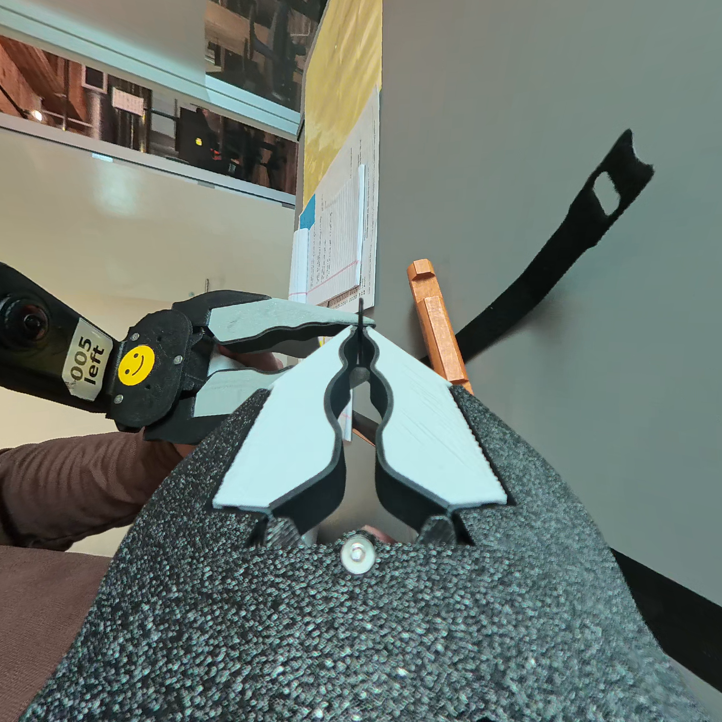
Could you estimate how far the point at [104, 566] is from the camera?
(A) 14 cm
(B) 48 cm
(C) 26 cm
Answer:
C
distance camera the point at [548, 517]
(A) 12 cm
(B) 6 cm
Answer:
B
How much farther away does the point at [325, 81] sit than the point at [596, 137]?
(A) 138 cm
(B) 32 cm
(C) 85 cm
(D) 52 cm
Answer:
B
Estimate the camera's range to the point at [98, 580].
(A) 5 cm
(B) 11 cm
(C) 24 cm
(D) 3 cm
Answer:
C
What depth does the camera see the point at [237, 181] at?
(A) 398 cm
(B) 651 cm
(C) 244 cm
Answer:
C
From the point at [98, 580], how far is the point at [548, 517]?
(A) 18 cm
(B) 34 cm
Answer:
B
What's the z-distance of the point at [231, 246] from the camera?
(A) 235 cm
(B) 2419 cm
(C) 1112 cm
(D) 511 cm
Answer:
A
